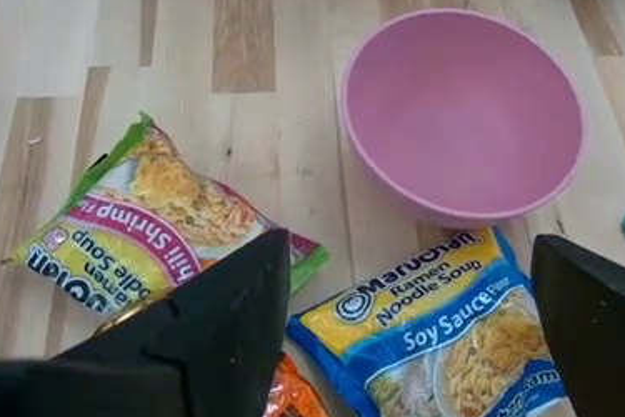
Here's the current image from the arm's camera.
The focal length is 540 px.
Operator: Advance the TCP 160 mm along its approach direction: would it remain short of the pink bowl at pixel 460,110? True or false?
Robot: true
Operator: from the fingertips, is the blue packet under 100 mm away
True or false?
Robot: false
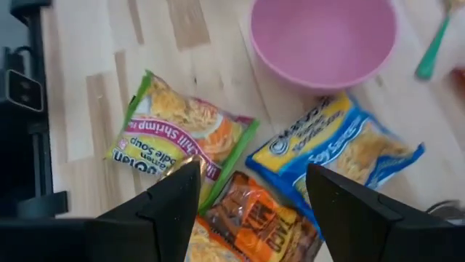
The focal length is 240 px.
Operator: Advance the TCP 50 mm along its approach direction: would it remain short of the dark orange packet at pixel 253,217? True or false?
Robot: true
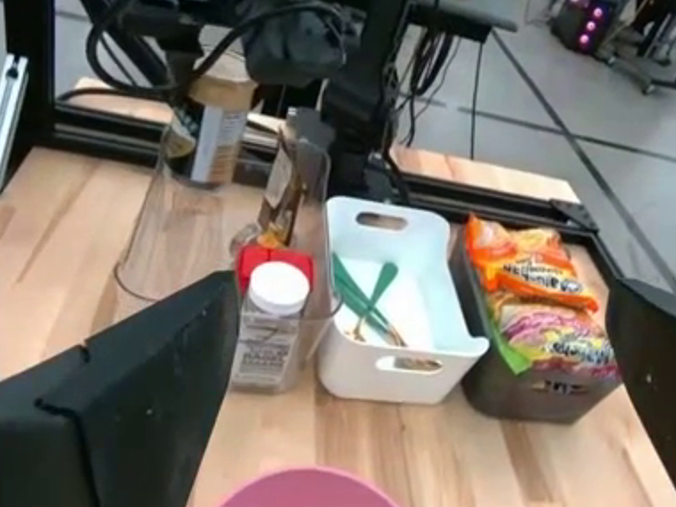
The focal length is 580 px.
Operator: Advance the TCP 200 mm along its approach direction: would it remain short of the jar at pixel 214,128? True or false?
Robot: true
